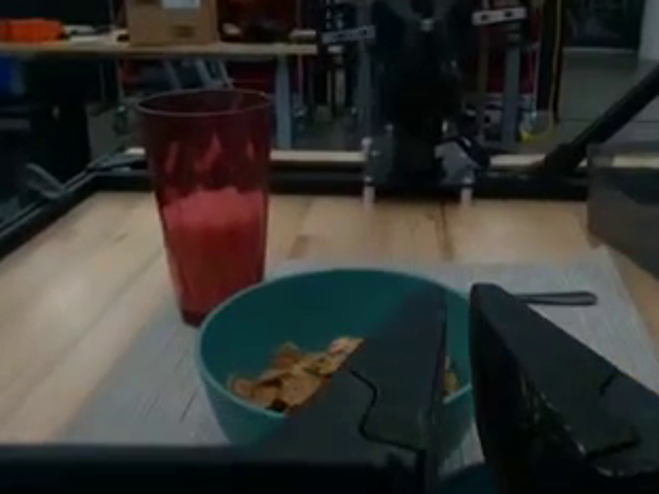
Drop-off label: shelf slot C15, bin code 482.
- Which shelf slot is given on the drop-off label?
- Slot C15.
- how much further back is the point at (49, 206) compared to the bowl near (253, 344)
- Depth difference is 323 millimetres.
- Straight-line distance, the point at (85, 272) to the bowl near (253, 344)?
- Close to 259 millimetres.
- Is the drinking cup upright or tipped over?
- Upright.
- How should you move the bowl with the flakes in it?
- Keep it level and move slowly so nothing spills.
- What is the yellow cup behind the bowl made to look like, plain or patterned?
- The cup isn't yellow; it's red and see-through, with a faceted look.
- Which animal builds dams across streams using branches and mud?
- Beavers build dams across streams using branches and mud.
